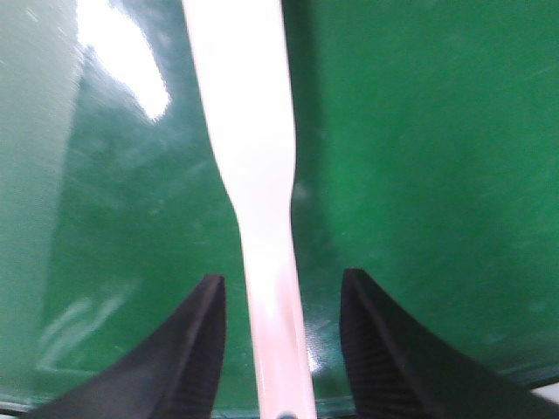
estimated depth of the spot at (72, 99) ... 24.0 cm
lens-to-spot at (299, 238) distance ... 25.9 cm
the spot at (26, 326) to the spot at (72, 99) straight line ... 14.0 cm
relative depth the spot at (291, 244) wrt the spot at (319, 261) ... -5.9 cm
